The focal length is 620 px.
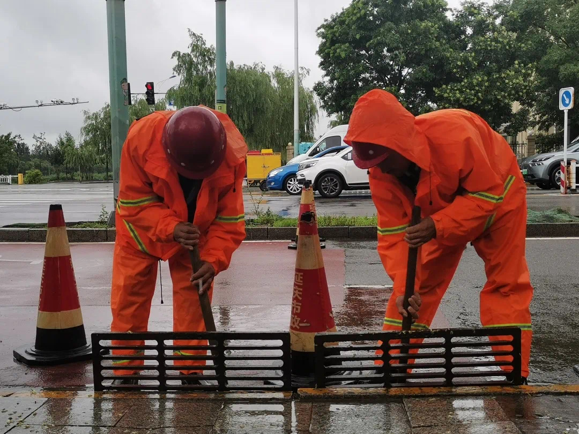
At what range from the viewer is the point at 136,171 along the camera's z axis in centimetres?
324

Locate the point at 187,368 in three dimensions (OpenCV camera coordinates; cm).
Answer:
(-53, 79, 320)

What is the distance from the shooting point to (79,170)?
1948 inches

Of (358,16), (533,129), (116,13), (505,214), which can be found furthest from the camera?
(533,129)

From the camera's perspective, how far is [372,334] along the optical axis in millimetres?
3051

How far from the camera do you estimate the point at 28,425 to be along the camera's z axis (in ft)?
8.66

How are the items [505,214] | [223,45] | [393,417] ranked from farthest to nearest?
[223,45] → [505,214] → [393,417]

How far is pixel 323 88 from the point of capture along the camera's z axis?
1146 inches

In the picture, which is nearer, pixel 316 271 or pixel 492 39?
pixel 316 271

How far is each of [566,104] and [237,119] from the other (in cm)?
2228

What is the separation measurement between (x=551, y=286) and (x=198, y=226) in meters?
3.91

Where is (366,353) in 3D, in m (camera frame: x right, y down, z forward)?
(0.47, 0.84, 3.79)

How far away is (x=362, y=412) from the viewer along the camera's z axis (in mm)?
2730

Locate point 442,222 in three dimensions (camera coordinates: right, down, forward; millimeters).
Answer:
(734, 27, 2977)

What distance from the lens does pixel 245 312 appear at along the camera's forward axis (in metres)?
5.10

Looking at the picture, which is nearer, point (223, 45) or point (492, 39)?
point (223, 45)

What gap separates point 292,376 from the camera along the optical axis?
345 cm

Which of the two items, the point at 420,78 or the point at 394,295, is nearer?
the point at 394,295

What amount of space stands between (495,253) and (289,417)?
4.47 feet

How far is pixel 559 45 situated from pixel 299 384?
27.2 m

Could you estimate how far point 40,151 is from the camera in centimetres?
6291

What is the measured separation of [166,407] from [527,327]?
1.86 meters

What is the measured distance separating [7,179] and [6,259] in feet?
156
